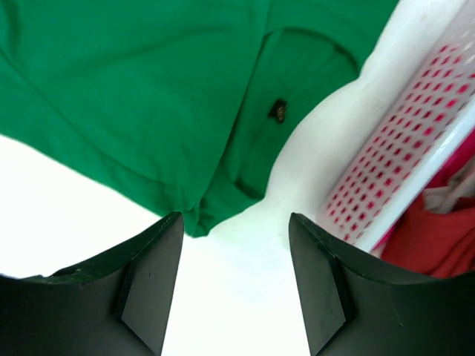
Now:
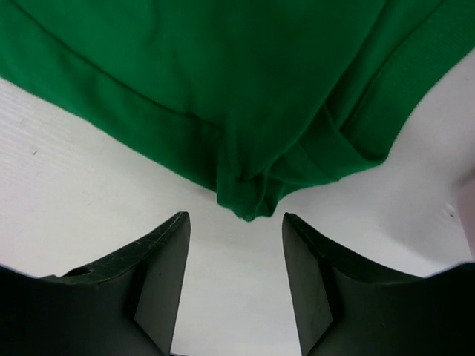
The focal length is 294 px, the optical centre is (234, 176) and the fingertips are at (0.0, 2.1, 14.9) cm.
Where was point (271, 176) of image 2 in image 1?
[203, 211]
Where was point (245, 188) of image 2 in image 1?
[187, 216]
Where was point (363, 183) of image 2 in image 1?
[258, 215]
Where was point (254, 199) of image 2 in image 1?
[191, 223]
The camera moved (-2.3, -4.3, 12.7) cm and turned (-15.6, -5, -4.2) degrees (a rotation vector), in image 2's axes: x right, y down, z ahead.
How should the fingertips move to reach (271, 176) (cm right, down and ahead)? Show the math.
Same point in image 1: (203, 211)
Lens distortion: small
With the camera's turn undone = (203, 211) rotated by (15.6, 5, 4.2) degrees = (229, 129)
Shift in y = 129 - 176 = -47 px
Pixels from centre = 129 - 176 = -47 px
Depth = (focal length * move down - pixels from centre * move ahead) / shift = (294 * (-4.3) - (-47) * 12.7) / (-47) = (-1264.2 - (-596.9)) / (-47) = -667.3 / (-47) = 14.2 cm
Right of the camera = (x - centre x) * depth / focal length = (271 - 234) * 14.2 / 294 = 1.8 cm
Down from the camera = (y - centre y) * depth / focal length = (176 - 176) * 14.2 / 294 = 0.0 cm
From the fingertips = (right, down, depth) - fingertips = (1.8, 0.0, 14.2) - (0.0, 2.1, 14.9) = (1.8, -2.1, -0.7) cm
Between the fingers? no
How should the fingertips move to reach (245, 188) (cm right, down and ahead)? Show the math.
Same point in image 1: (187, 216)
Lens distortion: small
With the camera's turn undone = (187, 216) rotated by (15.6, 5, 4.2) degrees = (213, 133)
Shift in y = 133 - 188 = -55 px
Pixels from centre = 133 - 176 = -43 px
Depth = (focal length * move down - pixels from centre * move ahead) / shift = (294 * (-4.3) - (-43) * 12.7) / (-55) = (-1264.2 - (-546.1)) / (-55) = -718.1 / (-55) = 13.1 cm
Right of the camera = (x - centre x) * depth / focal length = (245 - 234) * 13.1 / 294 = 0.5 cm
Down from the camera = (y - centre y) * depth / focal length = (188 - 176) * 13.1 / 294 = 0.5 cm
From the fingertips = (right, down, depth) - fingertips = (0.5, 0.5, 13.1) - (0.0, 2.1, 14.9) = (0.5, -1.6, -1.8) cm
Between the fingers? no
